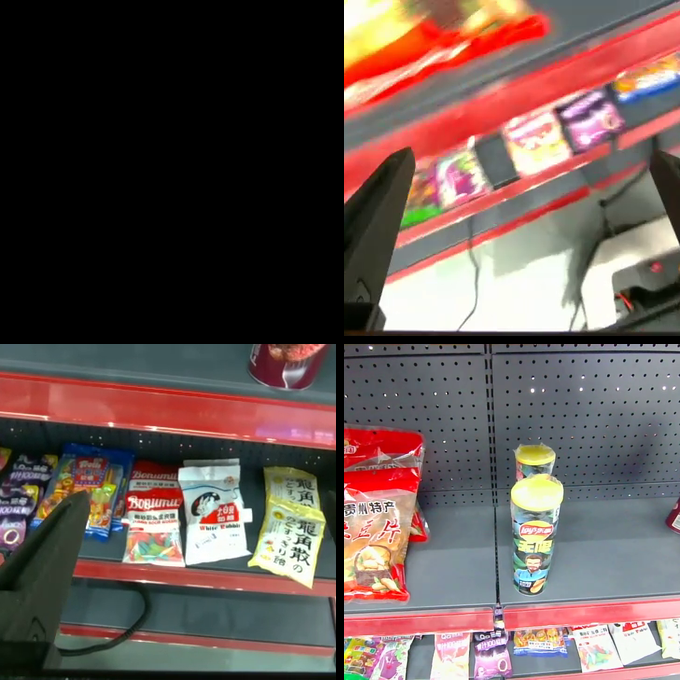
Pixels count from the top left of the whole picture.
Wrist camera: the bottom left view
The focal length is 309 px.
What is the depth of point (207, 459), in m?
0.771
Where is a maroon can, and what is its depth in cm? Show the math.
Location: (287, 362)
Edges: (248, 367), (319, 367)
Apparent span = 319 - 248 = 71 px
True span ~ 6.2 cm
Distance from the camera = focal length * true span / apparent span = 309 * 6.2 / 71 = 27.0 cm
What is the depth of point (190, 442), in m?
0.741
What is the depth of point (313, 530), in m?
0.679
